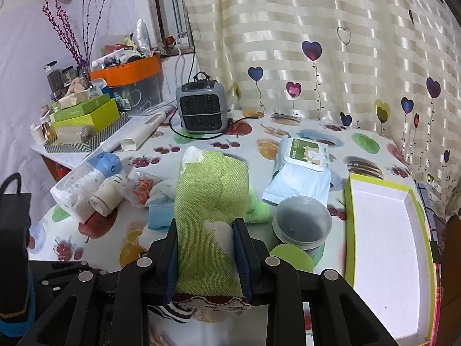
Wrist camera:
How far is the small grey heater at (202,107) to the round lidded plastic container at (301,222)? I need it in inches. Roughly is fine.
Approx. 14 in.
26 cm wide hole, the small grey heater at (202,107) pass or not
Yes.
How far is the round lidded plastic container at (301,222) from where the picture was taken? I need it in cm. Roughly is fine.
Approx. 19 cm.
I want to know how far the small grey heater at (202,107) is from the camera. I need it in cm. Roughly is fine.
Approx. 44 cm.
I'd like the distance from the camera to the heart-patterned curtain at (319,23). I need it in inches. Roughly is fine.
Approx. 14 in.
